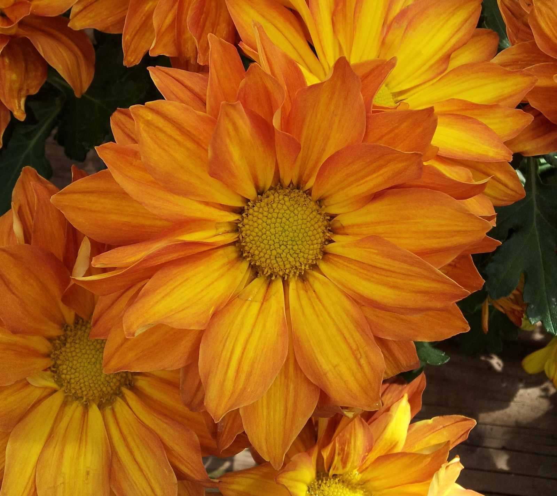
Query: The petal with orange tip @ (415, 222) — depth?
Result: around 134 millimetres
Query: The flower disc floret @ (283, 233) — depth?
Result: around 148 millimetres
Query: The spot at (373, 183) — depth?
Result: around 136 millimetres
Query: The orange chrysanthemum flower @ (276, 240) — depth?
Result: around 148 millimetres
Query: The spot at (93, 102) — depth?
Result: around 196 millimetres
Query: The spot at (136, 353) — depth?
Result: around 141 millimetres
